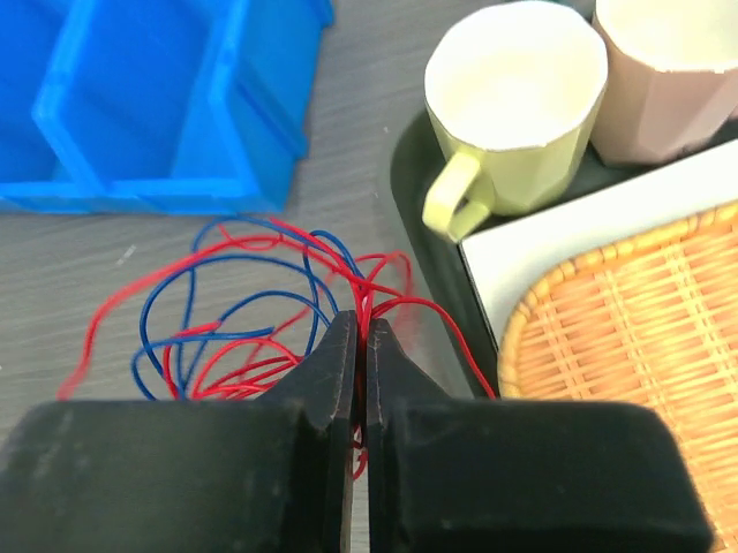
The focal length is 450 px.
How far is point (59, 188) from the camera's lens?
370mm

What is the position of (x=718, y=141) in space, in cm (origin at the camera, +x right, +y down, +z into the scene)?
(19.9, -7.7, 25.5)

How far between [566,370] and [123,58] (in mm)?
394

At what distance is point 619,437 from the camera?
0.033 m

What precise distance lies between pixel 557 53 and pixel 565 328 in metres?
0.128

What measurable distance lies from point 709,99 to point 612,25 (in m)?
0.056

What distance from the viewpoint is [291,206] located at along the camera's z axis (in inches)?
14.40

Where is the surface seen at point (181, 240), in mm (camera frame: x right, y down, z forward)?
(-164, -31, 389)

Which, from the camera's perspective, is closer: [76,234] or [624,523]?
[624,523]

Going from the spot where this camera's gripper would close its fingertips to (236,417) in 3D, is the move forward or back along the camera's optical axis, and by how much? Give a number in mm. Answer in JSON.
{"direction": "back", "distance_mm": 113}

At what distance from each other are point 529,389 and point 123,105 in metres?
0.367

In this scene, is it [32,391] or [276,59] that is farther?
[32,391]

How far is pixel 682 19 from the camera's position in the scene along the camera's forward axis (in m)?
0.199

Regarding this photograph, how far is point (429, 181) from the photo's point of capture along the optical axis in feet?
1.030

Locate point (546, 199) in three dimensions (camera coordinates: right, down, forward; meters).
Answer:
(0.102, -0.044, 0.263)

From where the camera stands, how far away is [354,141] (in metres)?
0.367

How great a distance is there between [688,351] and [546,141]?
0.116 meters

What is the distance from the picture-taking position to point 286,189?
353 mm

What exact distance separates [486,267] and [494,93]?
95 mm

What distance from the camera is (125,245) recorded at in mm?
407

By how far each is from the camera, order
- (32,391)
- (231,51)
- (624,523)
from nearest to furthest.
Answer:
(624,523), (231,51), (32,391)

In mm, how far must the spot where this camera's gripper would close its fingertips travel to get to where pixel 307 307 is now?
192

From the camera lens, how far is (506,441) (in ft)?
0.108

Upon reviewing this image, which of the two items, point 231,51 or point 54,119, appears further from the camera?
point 54,119

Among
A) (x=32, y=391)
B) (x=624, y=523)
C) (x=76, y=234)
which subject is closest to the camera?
(x=624, y=523)

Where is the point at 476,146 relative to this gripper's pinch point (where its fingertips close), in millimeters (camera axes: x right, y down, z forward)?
(52, -77, 58)

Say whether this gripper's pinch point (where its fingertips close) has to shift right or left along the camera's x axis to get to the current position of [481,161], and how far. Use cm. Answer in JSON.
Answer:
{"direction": "right", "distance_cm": 5.6}
